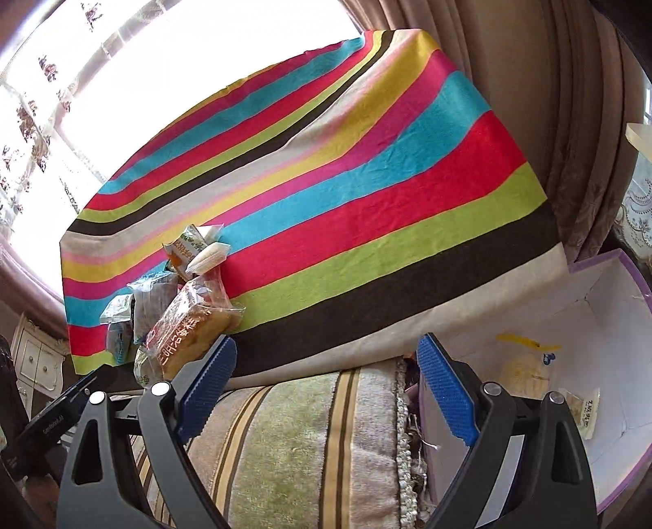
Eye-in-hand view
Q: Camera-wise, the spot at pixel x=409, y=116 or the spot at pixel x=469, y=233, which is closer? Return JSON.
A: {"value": "spot at pixel x=469, y=233"}
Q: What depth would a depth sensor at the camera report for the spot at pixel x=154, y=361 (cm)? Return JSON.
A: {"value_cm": 19.4}
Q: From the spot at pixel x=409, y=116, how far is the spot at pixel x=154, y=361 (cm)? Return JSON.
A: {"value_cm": 40.7}
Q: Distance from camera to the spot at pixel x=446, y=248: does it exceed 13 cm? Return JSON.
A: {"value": true}
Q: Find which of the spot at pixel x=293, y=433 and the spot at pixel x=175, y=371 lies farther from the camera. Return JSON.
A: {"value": "spot at pixel x=175, y=371"}
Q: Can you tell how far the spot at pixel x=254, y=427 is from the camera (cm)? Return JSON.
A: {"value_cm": 13.9}
